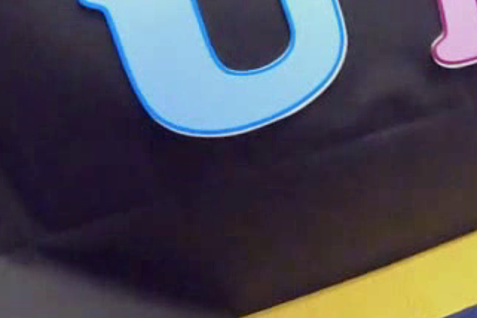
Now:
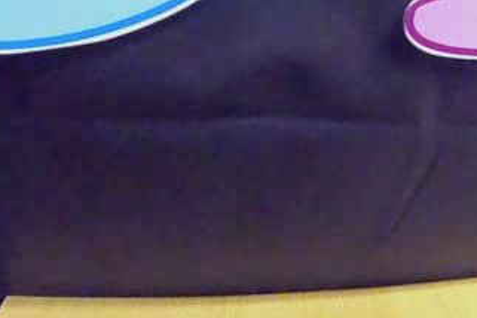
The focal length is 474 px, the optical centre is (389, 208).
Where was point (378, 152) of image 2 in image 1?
[451, 133]
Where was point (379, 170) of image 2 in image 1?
[457, 144]
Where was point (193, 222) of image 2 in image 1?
[357, 214]
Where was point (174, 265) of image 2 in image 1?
[352, 251]
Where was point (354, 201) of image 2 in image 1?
[450, 169]
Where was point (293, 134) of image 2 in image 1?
[398, 138]
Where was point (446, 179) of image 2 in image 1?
out of view
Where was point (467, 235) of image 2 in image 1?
out of view
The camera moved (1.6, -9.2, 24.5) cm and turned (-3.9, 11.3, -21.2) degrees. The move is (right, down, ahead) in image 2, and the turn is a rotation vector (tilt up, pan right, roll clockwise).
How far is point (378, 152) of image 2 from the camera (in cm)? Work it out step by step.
Match in image 1: (451, 133)
Lens distortion: too large to triangulate
Depth by eye: about 41.9 cm
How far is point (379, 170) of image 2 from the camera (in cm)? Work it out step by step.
Match in image 1: (457, 144)
Lens distortion: too large to triangulate
Depth by eye: about 43.3 cm
